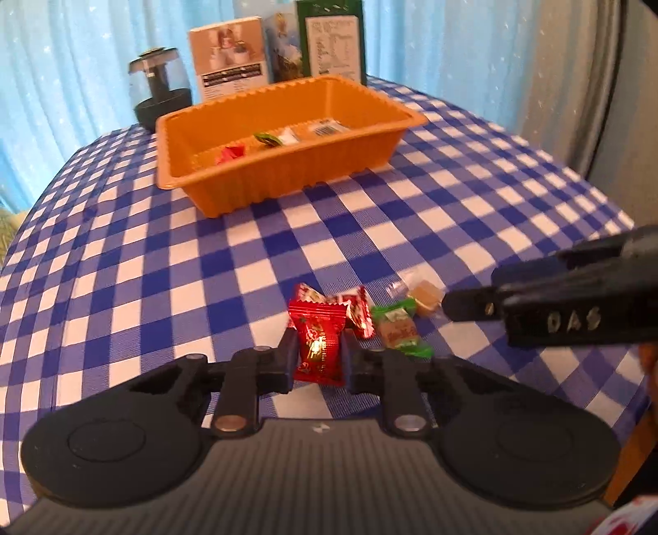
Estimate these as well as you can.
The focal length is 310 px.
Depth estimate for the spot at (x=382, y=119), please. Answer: around 34.4cm
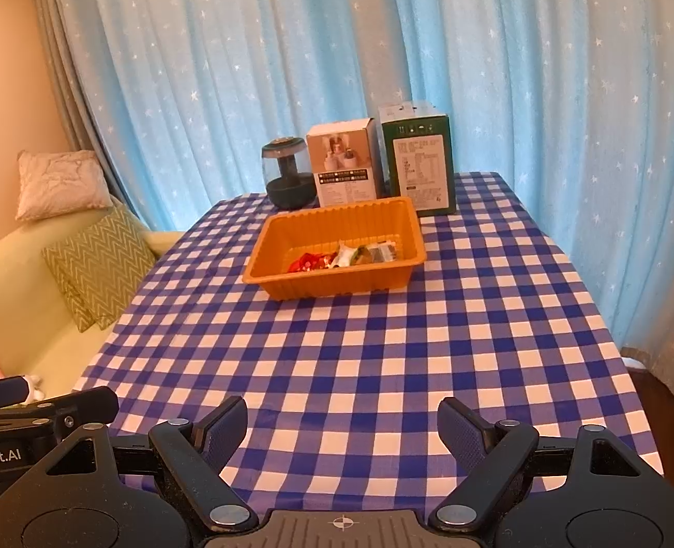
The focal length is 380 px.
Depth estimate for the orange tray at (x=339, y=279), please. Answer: around 57.5cm
